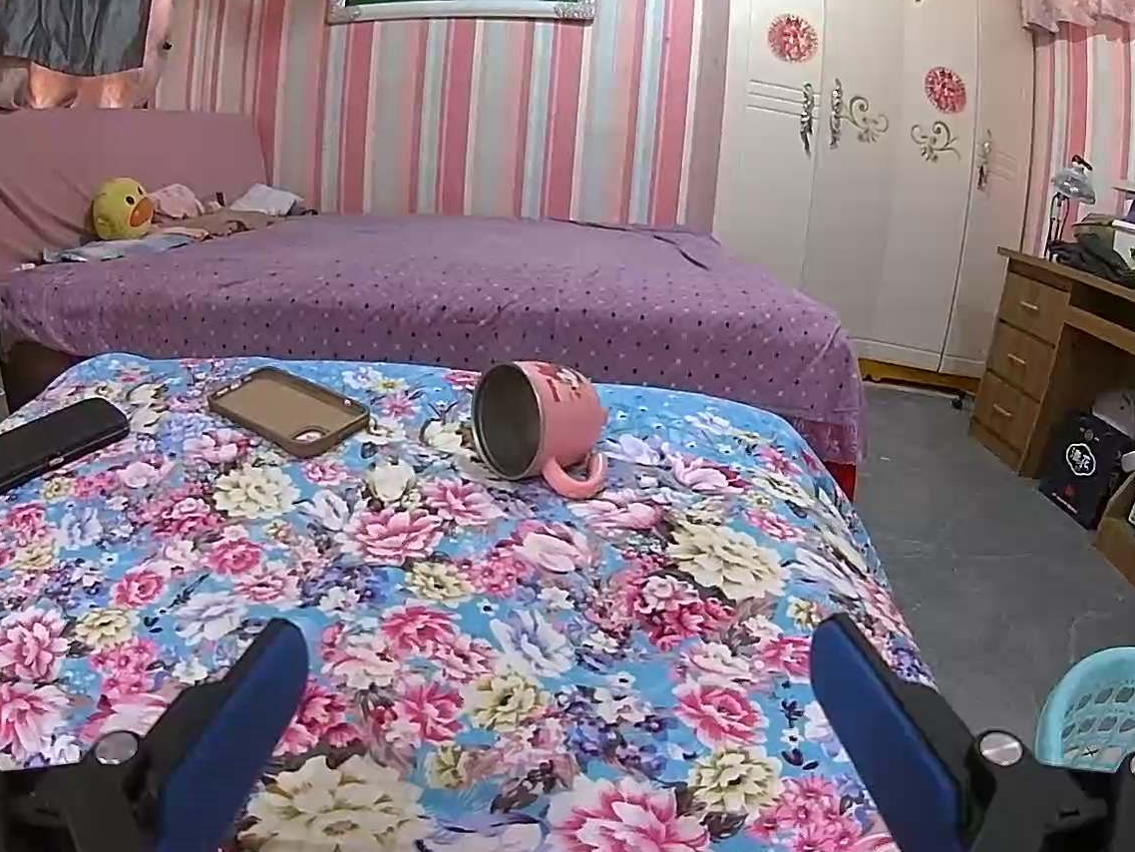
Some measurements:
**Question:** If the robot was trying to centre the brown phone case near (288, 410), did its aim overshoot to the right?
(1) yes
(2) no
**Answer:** 1

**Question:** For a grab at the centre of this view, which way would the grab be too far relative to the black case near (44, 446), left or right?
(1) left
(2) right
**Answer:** 2

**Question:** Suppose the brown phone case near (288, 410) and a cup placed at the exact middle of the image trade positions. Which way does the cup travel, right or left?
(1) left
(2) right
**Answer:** 1

